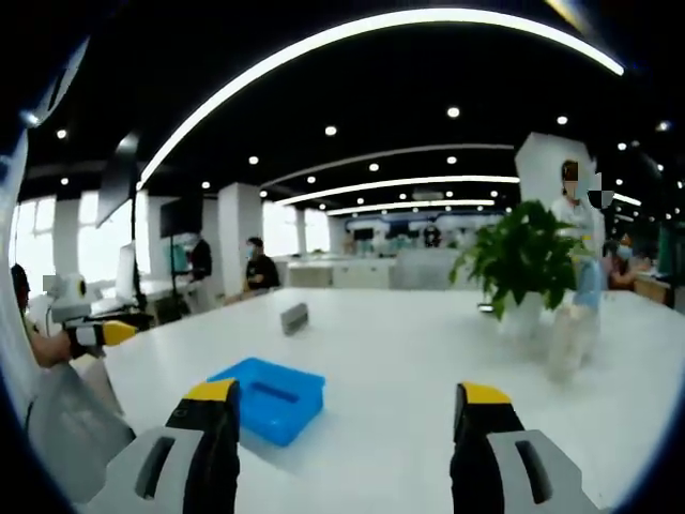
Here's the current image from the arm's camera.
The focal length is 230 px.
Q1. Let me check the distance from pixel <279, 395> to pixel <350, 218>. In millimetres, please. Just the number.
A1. 4492

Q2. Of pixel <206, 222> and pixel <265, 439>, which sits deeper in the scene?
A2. pixel <206, 222>

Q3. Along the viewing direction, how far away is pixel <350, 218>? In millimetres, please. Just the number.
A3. 4618

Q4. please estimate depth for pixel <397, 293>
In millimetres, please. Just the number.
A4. 1018

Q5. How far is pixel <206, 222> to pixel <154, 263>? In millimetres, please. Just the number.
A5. 1412

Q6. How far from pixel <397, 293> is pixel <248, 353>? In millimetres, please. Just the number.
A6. 718

